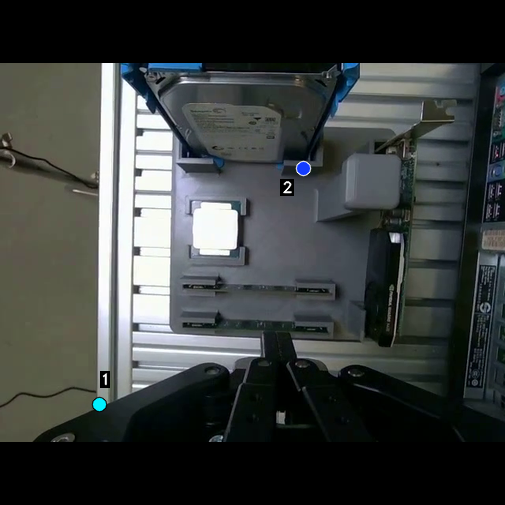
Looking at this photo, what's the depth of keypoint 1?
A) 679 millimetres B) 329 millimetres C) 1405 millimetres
B) 329 millimetres

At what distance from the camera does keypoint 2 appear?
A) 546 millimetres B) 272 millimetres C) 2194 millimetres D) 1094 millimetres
B) 272 millimetres

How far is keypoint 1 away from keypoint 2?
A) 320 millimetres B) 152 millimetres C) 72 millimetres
A) 320 millimetres

